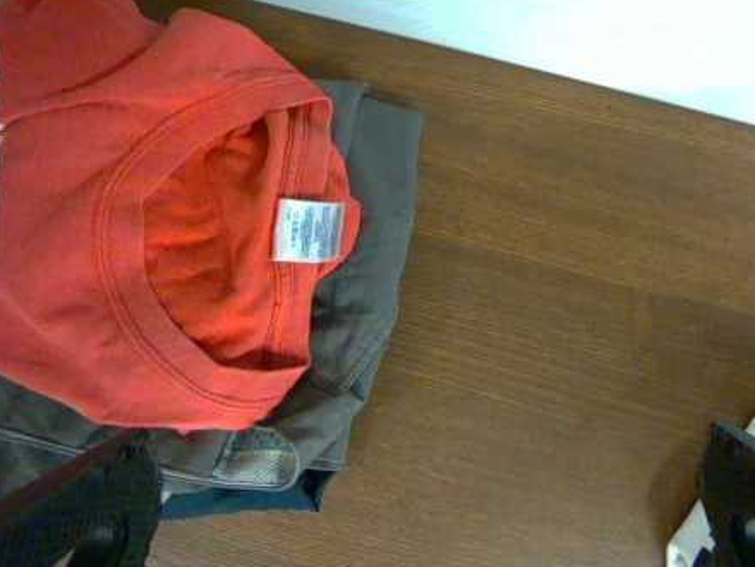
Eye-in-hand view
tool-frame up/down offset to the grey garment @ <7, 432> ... Down by 13.9 cm.
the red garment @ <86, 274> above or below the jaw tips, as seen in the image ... Above.
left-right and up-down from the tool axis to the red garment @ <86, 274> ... Left by 17.6 cm; down by 5.9 cm.
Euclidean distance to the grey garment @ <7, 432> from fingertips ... 30.6 cm.
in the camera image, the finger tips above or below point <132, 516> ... Above.
